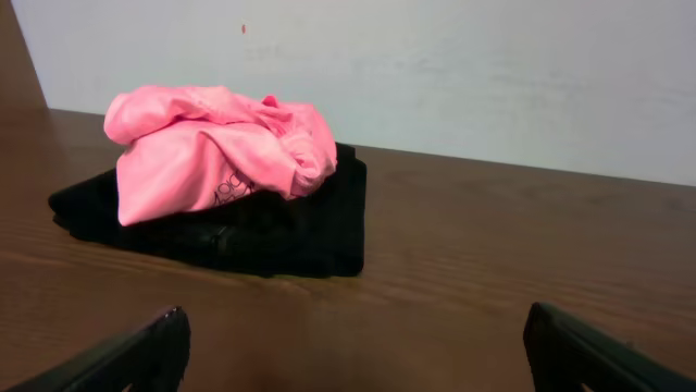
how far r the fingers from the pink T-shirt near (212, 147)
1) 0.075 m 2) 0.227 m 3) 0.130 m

2) 0.227 m

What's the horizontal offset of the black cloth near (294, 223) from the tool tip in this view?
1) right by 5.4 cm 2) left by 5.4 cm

2) left by 5.4 cm

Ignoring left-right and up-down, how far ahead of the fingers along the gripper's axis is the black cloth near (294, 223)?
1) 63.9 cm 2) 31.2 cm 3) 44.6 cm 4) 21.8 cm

4) 21.8 cm

